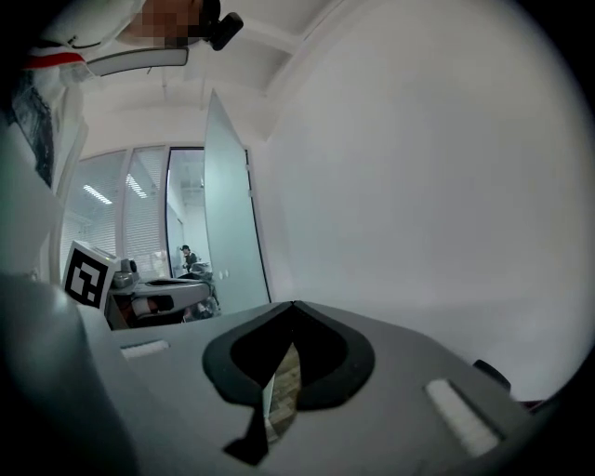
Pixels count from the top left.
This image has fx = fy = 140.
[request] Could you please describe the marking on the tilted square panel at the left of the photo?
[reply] It has a blocky black-and-white pattern, like a fiducial marker.
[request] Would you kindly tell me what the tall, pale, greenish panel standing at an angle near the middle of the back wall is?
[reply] It is an open door.
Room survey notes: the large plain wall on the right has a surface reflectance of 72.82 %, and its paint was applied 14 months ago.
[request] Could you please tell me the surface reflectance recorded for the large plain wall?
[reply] The wall's recorded surface reflectance is 72.82 %.
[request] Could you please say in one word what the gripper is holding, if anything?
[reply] Nothing
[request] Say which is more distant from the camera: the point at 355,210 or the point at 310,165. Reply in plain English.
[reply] It would be the point at 310,165.
